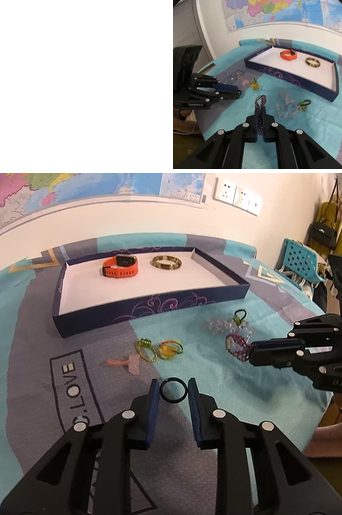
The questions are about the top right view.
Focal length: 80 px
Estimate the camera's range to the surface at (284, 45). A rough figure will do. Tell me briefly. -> Somewhere near 39 cm.
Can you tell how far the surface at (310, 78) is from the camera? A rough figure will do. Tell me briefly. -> Looks like 18 cm.
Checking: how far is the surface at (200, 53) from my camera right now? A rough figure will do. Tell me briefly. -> The surface at (200, 53) sits about 104 cm away.
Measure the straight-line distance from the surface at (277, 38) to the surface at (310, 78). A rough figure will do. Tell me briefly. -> Looks like 34 cm.
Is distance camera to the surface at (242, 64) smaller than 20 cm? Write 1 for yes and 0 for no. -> 0
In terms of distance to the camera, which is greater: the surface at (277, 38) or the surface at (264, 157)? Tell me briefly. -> That's the surface at (277, 38).
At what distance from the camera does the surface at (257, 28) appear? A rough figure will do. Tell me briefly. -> The camera is 45 cm from the surface at (257, 28).
